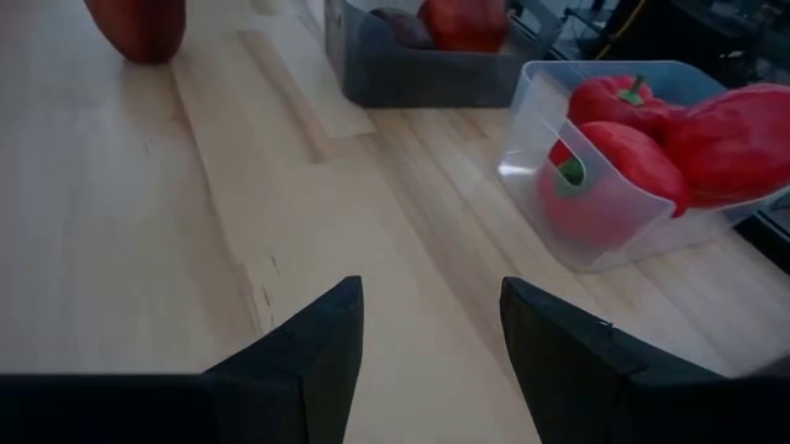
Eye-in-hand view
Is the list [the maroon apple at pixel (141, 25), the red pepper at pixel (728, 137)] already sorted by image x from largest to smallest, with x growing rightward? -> no
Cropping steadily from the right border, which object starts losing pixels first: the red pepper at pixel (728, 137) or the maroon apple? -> the red pepper
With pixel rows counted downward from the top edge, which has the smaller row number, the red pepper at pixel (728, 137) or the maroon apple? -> the maroon apple
